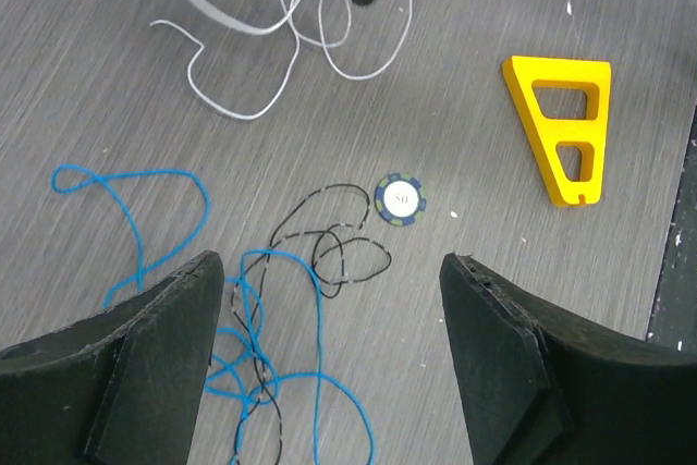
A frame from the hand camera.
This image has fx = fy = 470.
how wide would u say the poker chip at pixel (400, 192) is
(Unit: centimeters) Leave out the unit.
3.9
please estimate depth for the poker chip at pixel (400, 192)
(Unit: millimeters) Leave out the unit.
355
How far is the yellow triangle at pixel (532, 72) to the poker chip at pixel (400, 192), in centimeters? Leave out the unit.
15.3
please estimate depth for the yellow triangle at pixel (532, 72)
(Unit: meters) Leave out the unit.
0.386
